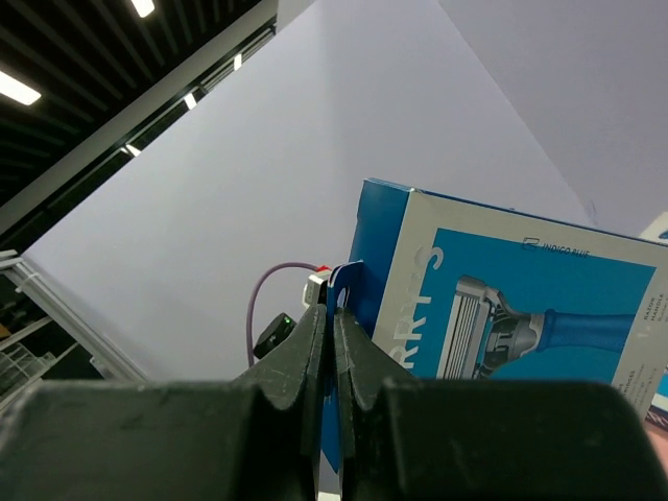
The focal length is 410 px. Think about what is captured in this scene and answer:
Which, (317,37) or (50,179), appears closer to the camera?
(317,37)

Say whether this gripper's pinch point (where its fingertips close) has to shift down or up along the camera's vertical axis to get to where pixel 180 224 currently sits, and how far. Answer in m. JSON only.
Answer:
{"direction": "up", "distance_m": 0.067}

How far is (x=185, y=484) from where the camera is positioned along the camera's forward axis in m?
0.029

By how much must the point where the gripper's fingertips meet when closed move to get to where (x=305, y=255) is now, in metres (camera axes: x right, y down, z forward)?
(-0.054, -0.006, 0.728)

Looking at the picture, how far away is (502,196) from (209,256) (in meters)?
0.684

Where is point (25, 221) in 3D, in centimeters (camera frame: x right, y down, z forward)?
(-243.1, -21.7, 322.5)

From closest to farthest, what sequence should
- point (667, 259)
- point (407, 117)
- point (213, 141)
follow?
1. point (667, 259)
2. point (213, 141)
3. point (407, 117)

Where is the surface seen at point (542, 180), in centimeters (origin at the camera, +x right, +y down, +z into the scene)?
(51.0, -16.8, 99.0)

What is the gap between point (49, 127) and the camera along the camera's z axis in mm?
2789

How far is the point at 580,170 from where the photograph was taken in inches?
36.89

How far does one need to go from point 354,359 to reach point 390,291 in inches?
2.18

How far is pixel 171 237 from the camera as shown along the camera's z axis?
0.817m

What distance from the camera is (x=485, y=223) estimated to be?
0.485ft

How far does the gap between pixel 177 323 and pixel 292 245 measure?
0.922ft

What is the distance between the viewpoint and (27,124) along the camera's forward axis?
2.581 m

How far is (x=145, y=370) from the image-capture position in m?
0.826

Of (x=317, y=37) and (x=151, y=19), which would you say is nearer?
(x=317, y=37)

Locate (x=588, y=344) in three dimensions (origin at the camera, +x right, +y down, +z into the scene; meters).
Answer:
(0.118, 0.044, 0.187)

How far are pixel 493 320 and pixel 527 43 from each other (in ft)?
2.718

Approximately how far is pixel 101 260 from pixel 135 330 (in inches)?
5.99

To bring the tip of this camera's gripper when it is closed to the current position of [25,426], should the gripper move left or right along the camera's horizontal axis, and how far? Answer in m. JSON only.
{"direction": "left", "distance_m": 0.021}

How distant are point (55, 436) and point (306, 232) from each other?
84.5 cm

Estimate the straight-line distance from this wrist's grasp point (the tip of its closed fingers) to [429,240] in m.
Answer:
0.043

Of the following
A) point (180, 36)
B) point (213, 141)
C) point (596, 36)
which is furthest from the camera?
point (180, 36)

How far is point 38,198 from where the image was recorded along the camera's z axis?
10.579 ft

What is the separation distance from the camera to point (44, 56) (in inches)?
86.18

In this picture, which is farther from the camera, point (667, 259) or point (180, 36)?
point (180, 36)
